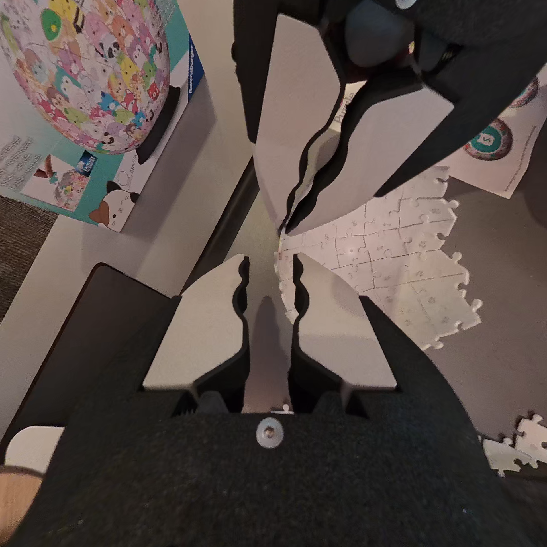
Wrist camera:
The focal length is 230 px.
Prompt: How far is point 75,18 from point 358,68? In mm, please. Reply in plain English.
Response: Estimated: 165 mm.

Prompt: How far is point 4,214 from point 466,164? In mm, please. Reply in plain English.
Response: Estimated: 1577 mm.

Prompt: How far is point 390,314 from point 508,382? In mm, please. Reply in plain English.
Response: Estimated: 127 mm.

